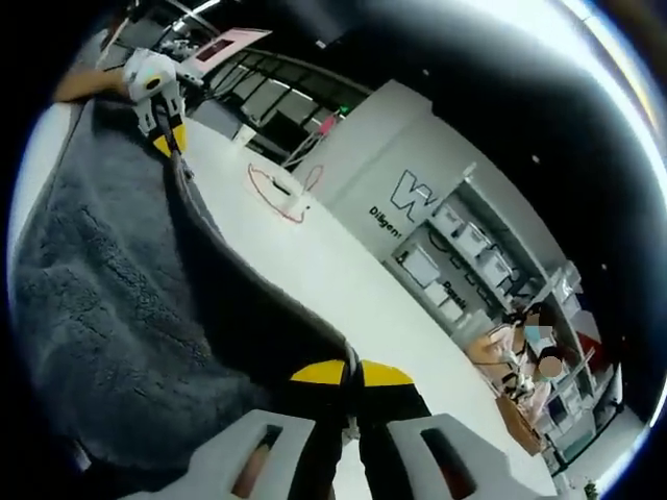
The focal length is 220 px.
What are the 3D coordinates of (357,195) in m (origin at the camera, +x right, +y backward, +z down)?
(0.150, -2.700, -0.816)

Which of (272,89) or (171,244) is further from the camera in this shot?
(272,89)

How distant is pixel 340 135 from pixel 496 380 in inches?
115.71

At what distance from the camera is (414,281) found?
2131 mm

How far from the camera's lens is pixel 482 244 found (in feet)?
5.798

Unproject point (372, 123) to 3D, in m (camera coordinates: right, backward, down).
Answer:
(0.340, -2.434, -1.758)

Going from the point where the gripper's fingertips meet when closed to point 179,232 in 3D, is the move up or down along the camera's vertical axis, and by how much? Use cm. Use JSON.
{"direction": "up", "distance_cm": 8.2}

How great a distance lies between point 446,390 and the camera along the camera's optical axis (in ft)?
1.282

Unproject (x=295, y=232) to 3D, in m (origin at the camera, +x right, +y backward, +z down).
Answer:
(-0.108, -0.461, -0.058)

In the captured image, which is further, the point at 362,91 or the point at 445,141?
the point at 362,91

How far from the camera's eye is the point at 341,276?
46.9 centimetres

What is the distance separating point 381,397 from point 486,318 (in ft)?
5.230

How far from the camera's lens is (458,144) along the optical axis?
2.323 meters

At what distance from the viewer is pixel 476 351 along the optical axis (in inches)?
37.56

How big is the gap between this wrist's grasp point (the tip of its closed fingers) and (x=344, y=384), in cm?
4.2

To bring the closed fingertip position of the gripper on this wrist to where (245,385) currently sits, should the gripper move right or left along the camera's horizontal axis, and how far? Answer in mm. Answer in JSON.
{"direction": "left", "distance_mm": 80}

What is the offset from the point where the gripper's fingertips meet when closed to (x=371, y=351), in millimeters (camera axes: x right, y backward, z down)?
(26, -176, 79)

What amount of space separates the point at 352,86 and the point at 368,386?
4303 mm

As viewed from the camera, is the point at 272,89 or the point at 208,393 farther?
the point at 272,89

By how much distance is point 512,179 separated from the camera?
212.2cm

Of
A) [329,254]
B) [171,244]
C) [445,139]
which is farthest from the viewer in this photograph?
[445,139]

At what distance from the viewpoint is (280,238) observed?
1.258 feet

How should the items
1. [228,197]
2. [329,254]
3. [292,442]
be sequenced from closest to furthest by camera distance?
[292,442] → [228,197] → [329,254]

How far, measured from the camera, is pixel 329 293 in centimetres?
36.1

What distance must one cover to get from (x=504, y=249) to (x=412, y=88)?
96.38 inches

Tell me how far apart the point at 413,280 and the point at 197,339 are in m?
2.169

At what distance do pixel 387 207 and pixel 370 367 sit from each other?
8.768ft
